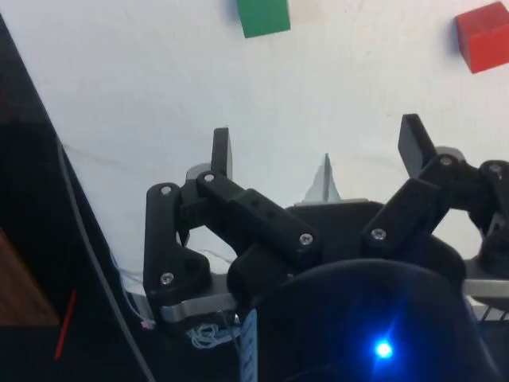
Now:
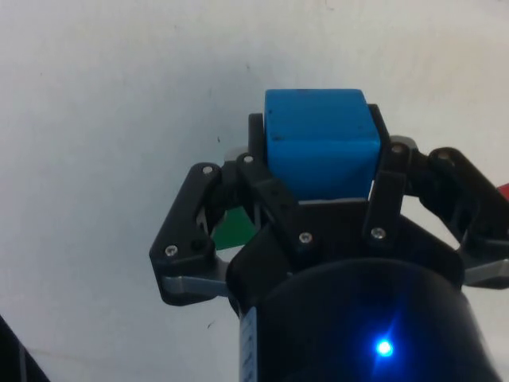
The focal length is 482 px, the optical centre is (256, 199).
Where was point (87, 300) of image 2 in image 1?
[122, 94]
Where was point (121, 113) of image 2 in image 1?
out of view
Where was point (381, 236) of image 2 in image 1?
moved
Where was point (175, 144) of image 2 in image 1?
out of view
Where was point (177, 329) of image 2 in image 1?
[195, 131]
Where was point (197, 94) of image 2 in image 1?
out of view
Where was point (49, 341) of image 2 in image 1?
[84, 133]
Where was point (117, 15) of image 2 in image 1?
out of view
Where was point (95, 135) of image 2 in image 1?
out of view
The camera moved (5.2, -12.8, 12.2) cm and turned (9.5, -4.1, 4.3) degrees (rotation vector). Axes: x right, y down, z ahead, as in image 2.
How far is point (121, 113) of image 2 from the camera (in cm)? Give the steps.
Match in image 1: out of view, so can't triangulate
Depth by eye ≈ 39.4 cm
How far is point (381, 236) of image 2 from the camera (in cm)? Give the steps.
Match in image 1: it moved, so can't triangulate
Depth by eye ≈ 13.2 cm
